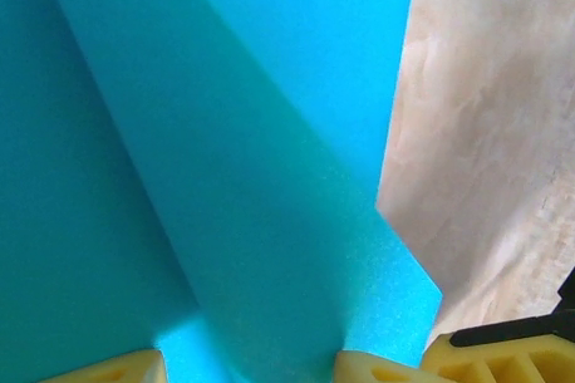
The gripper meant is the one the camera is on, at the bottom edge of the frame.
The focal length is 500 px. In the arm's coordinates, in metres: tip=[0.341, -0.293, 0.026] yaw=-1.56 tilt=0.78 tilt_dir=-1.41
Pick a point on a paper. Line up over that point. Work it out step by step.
Paper: at (45, 268)
Going straight down, the gripper lands at: (245, 372)
Offset right in the picture ≈ -0.031 m
Offset up in the picture ≈ 0.029 m
Picture right, in the arm's axes = (cos(yaw), sin(yaw)) = (cos(-1.56), sin(-1.56)) = (0.011, -1.000)
Picture up, in the arm's axes = (-sin(yaw), cos(yaw)) = (1.000, 0.011)
Move = offset right * picture right + offset up * picture up = -0.031 * (0.011, -1.000) + 0.029 * (1.000, 0.011) = (0.029, 0.031) m
Target = tip + move = (0.341, -0.293) + (0.029, 0.031) = (0.370, -0.262) m
Distance to move = sqrt(0.029^2 + 0.031^2) = 0.042 m
Lined up already (within 0.02 m)? 0.042 >= 0.02, so no
